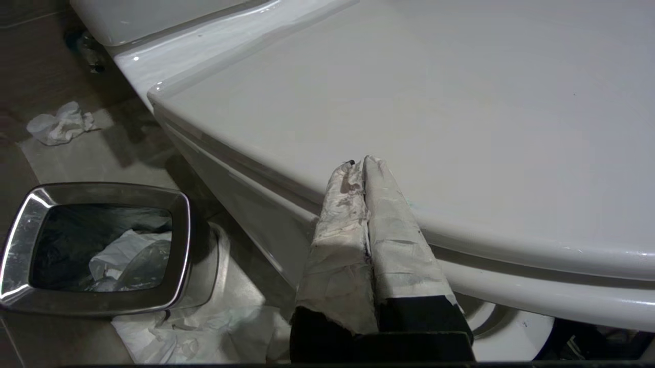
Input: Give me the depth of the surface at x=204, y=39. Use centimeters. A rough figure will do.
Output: The depth of the surface at x=204, y=39 is 40 cm.
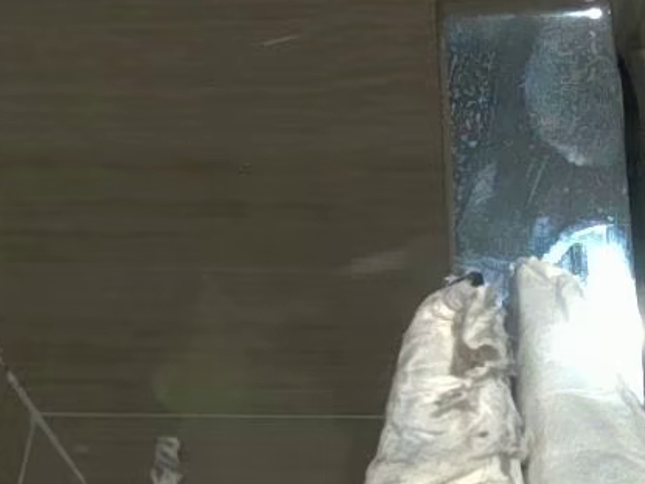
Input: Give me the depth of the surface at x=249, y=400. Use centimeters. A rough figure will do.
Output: The depth of the surface at x=249, y=400 is 59 cm.
